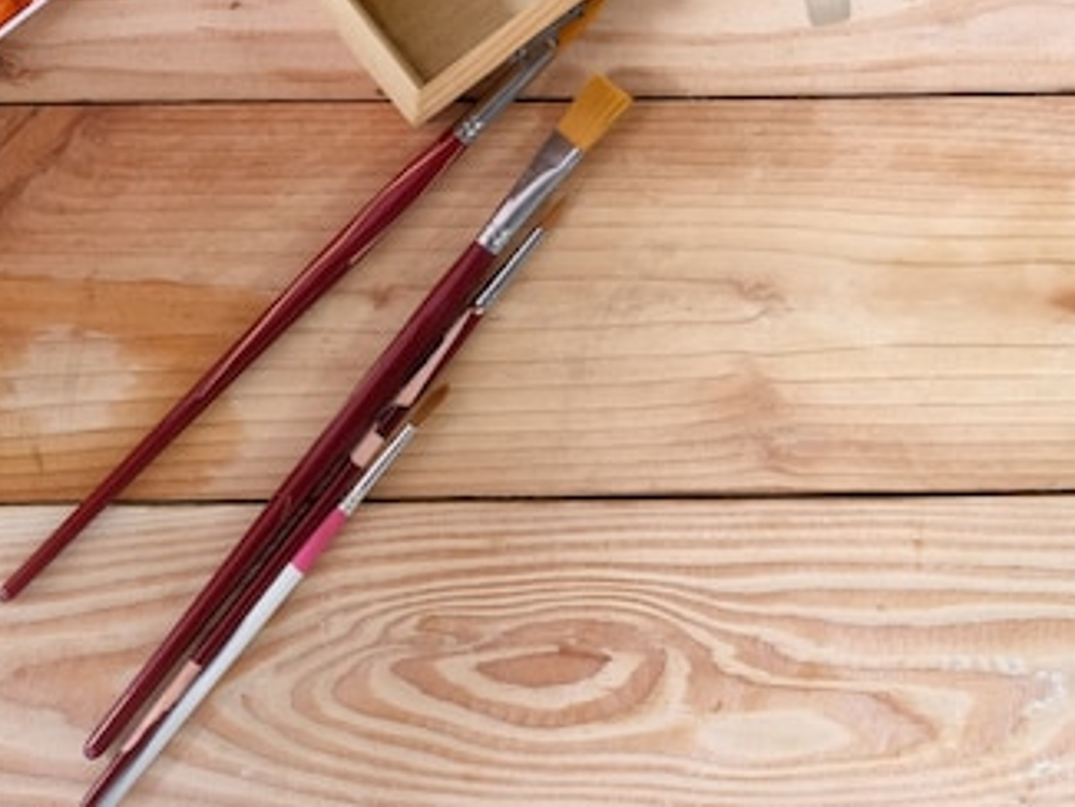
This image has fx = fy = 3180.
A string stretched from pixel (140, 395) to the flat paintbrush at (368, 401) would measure 7 cm.
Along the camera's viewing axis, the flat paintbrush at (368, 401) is 94 cm out.
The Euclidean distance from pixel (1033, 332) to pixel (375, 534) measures 21 cm.
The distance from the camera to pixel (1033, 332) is 97 cm.
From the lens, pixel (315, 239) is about 96 cm away.
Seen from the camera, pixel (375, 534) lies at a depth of 96 cm.
